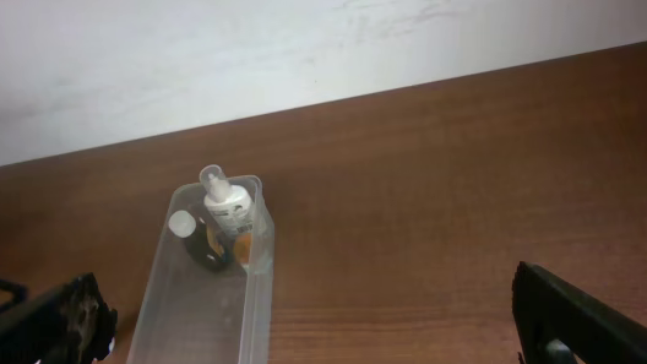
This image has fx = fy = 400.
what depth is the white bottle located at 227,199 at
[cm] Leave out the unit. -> 52.5
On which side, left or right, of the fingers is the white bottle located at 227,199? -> left
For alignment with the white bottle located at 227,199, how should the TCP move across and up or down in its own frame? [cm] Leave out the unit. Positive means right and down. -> [-8.6, 20.8]
